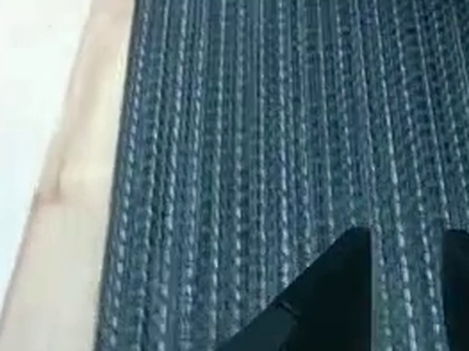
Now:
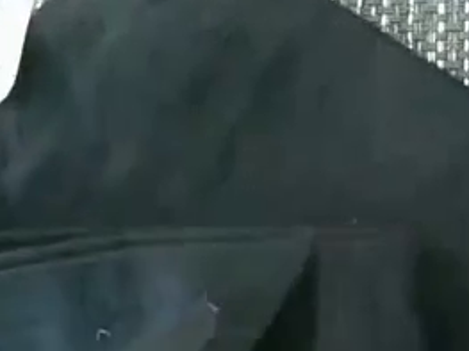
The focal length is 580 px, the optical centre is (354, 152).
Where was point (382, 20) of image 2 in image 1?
out of view
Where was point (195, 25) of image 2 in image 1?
out of view
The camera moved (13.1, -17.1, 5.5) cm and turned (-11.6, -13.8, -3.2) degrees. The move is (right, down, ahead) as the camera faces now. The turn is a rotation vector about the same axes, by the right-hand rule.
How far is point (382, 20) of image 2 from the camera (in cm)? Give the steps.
Same point in image 1: out of view, so can't triangulate
Estimated depth ~ 15.3 cm
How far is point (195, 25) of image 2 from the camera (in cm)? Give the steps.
Same point in image 1: out of view, so can't triangulate
Estimated depth ~ 16.1 cm
